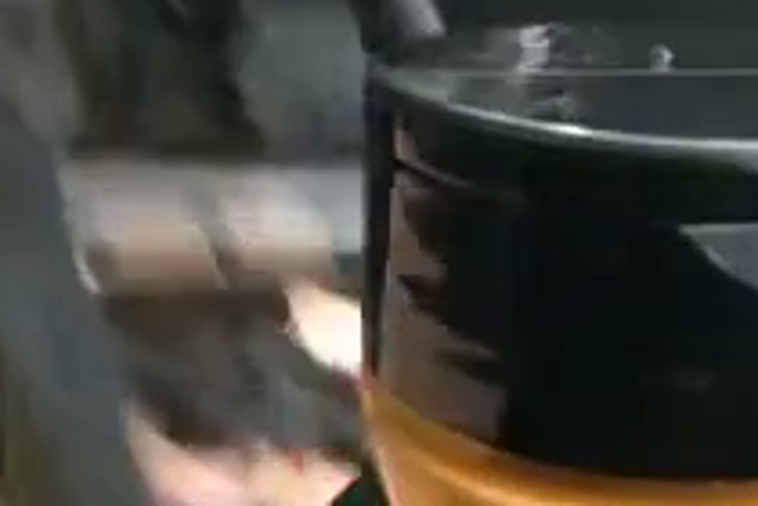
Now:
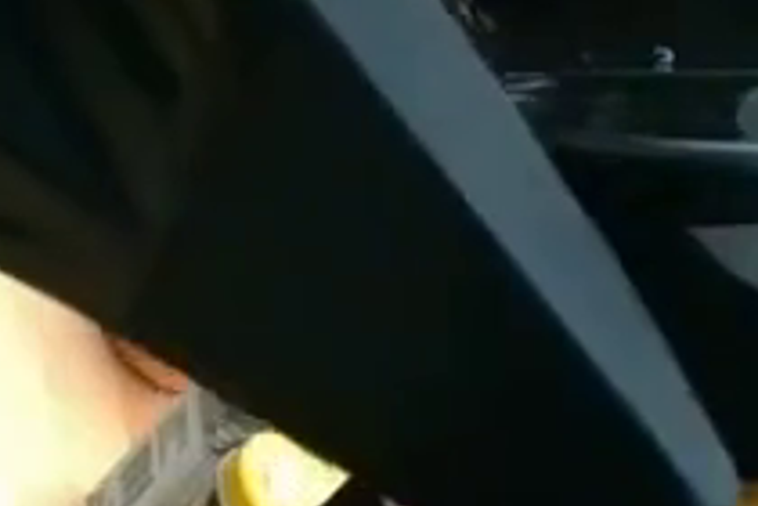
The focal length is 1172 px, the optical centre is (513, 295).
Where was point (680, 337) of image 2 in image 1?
moved
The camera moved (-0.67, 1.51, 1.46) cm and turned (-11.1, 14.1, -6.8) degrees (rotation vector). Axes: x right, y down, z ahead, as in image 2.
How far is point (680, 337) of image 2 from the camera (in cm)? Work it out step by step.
In image 1: it moved, so can't triangulate
Depth ≈ 7.0 cm
